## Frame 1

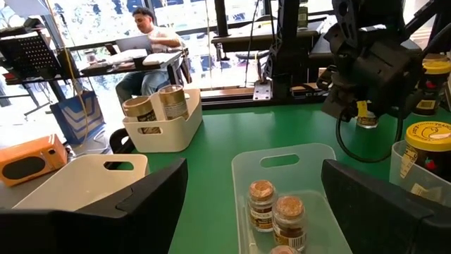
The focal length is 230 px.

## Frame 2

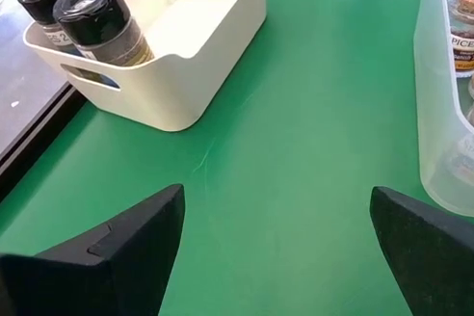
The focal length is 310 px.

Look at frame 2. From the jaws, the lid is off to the left as seen in the photo.
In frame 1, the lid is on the right.
